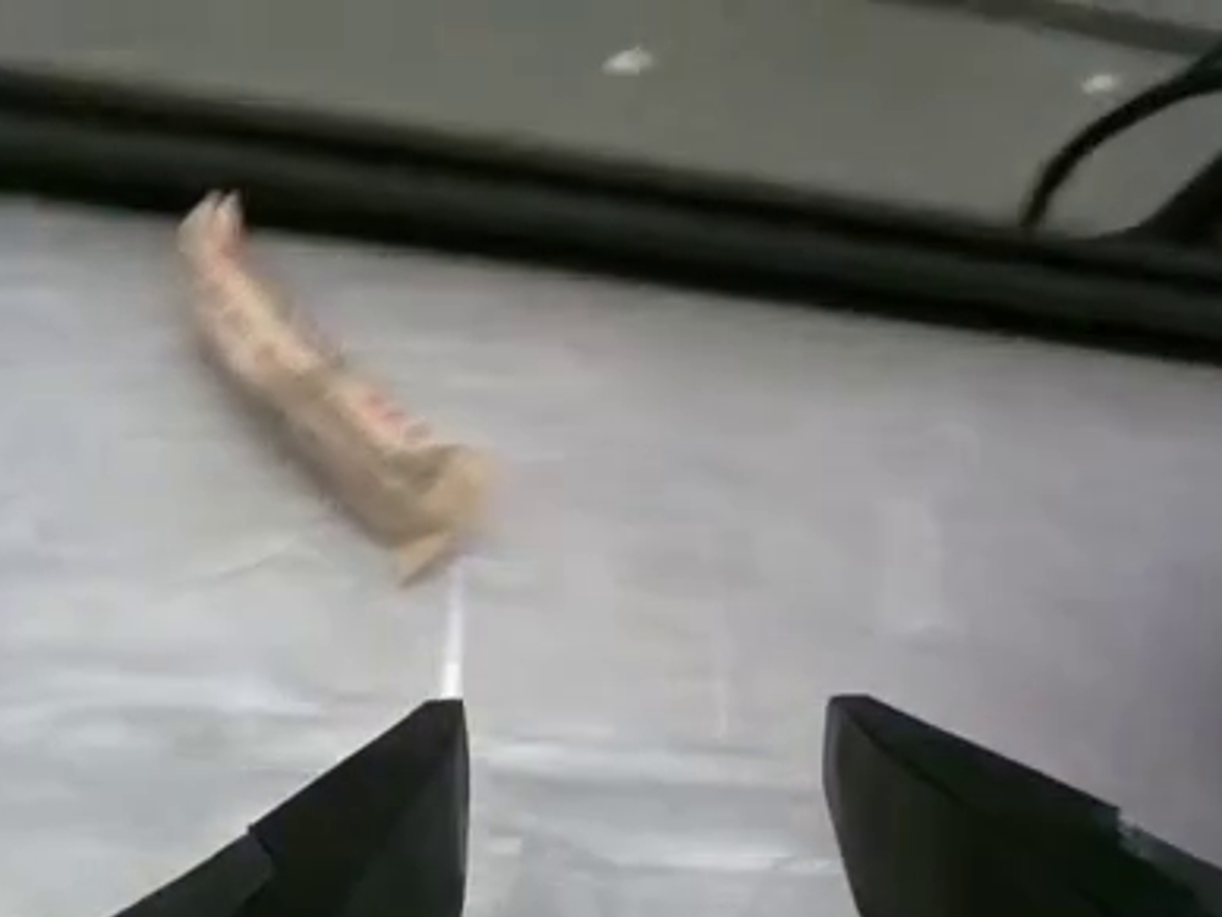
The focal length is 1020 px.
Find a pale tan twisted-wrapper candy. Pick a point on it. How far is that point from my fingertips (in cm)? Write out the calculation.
Where the fingertips would meet: pixel (641, 755), depth: about 11.0 cm
Pale tan twisted-wrapper candy: pixel (407, 477), depth: about 19.4 cm
Forward = object depth - fingertip depth = 19.4 - 11.0 = 8.4 cm
Right of the fingertips: about -3.7 cm
Down from the fingertips: about -3.8 cm
Distance = sqrt(forward^2 + right^2 + down^2) = sqrt(8.4^2 + (-3.7)^2 + (-3.8)^2) = 9.9 cm
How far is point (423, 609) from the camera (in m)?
0.20
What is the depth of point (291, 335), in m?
0.20
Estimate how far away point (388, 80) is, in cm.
127.3
